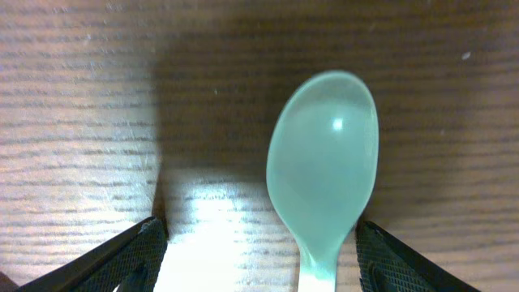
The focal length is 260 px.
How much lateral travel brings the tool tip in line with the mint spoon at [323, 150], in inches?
right by 0.8 in

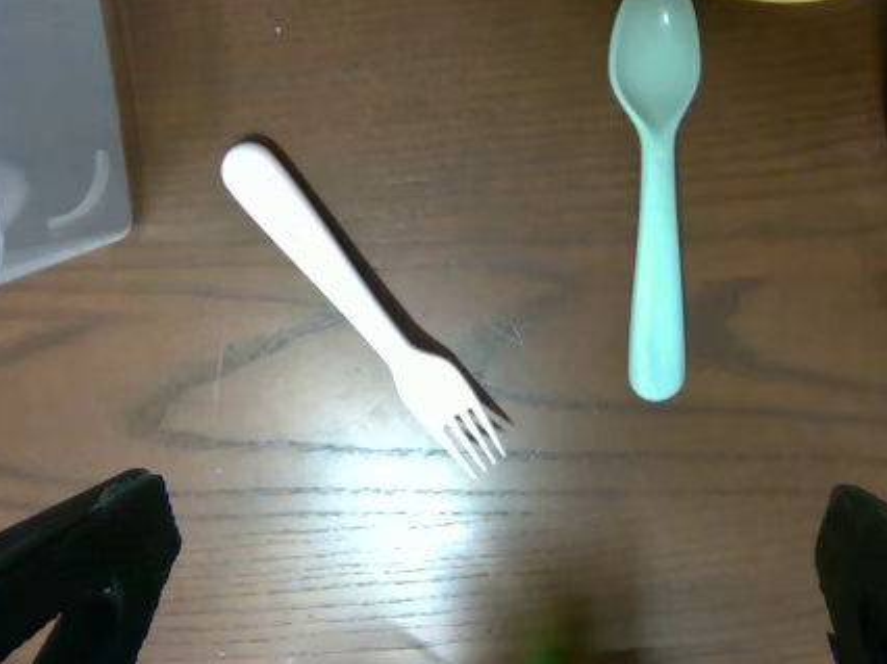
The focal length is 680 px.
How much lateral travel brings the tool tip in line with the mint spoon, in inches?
right by 2.3 in

